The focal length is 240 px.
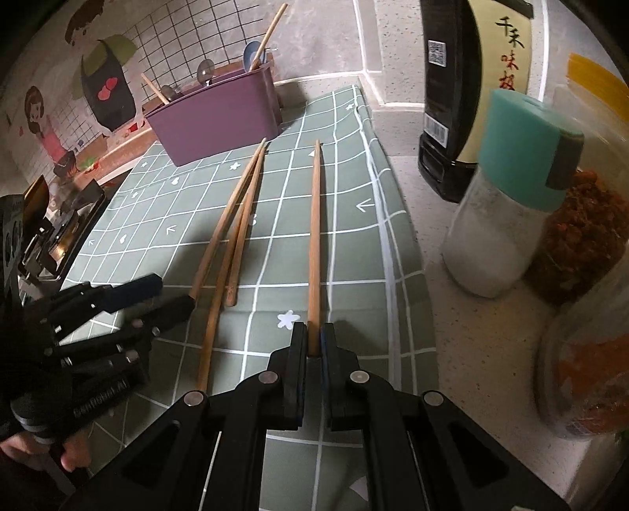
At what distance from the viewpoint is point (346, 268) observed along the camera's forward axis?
0.514ft

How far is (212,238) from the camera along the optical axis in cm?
19.9

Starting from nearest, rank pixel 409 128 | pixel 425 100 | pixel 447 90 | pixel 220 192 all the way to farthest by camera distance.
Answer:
pixel 447 90 → pixel 425 100 → pixel 409 128 → pixel 220 192

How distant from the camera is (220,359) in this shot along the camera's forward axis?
5.38 inches

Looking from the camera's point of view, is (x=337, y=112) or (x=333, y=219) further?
(x=337, y=112)

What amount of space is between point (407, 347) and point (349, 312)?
3.9 centimetres

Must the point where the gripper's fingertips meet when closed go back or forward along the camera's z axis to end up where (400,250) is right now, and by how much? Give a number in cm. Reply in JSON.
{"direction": "forward", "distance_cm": 1.9}

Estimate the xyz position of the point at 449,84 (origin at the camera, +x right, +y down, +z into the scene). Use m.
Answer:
(0.091, -0.122, 0.108)

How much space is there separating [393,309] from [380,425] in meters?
0.084

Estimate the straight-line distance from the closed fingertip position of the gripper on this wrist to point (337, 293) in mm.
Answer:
30

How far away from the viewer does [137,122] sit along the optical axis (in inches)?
14.65

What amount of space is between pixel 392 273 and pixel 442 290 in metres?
0.037

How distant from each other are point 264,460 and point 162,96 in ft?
1.537

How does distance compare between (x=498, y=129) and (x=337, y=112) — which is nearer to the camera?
(x=498, y=129)

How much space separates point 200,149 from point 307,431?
36.1 cm

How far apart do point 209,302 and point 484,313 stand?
7.43 inches

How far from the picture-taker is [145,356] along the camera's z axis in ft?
0.316

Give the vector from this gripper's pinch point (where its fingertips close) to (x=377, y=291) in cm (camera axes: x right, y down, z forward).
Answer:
(3.7, -2.2, 1.2)

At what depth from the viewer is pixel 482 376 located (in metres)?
0.103

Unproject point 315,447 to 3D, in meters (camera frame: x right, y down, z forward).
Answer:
(0.001, 0.092, 0.099)

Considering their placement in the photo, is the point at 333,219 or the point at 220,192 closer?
the point at 333,219

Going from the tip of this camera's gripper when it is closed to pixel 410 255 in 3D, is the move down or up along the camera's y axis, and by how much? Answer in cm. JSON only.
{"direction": "up", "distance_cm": 4.3}

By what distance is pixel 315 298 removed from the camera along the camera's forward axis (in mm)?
143

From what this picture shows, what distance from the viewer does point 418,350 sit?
0.111 meters

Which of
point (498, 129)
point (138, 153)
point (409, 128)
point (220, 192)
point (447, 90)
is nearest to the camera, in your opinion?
point (498, 129)

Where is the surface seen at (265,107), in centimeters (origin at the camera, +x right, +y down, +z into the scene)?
(-6.1, -20.3, 25.6)

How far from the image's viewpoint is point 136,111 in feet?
1.141
